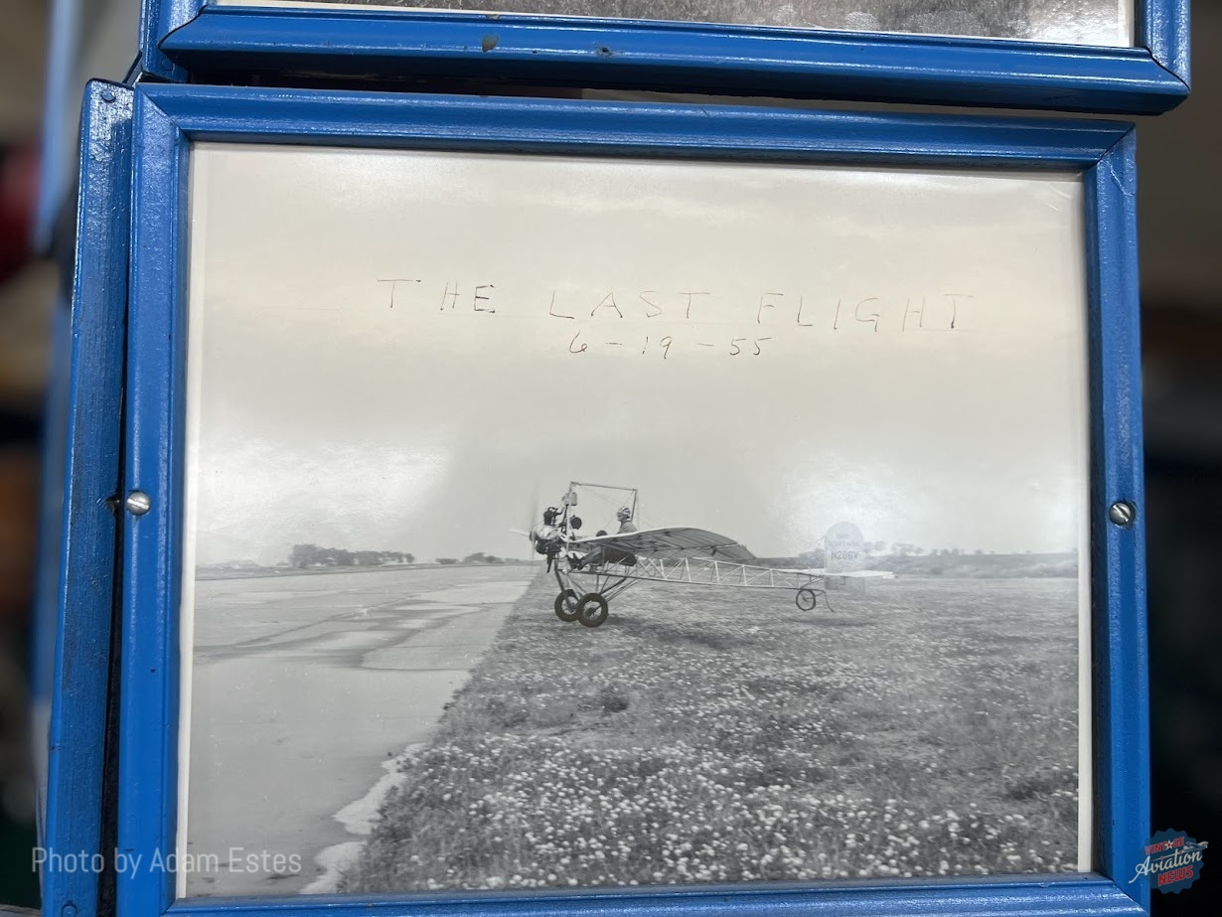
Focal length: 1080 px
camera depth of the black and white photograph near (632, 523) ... 297 millimetres
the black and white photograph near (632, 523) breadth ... 250 millimetres
